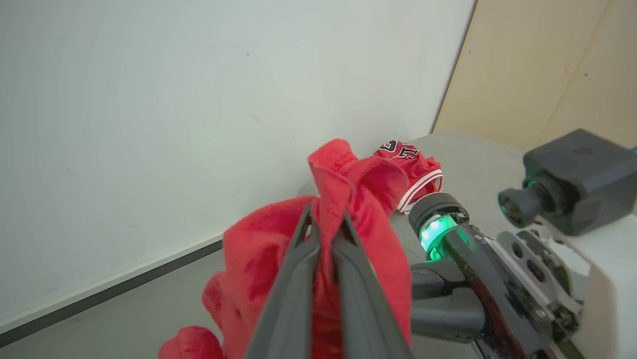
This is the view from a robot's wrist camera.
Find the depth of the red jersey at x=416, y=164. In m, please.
0.511 m, roughly.

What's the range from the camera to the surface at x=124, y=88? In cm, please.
The depth is 47.5 cm.

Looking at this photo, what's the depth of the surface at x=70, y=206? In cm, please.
49.4 cm from the camera.

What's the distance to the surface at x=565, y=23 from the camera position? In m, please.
Somewhere near 1.013 m.

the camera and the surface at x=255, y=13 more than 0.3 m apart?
yes

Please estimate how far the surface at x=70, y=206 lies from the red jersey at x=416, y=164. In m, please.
Estimated: 0.742 m.

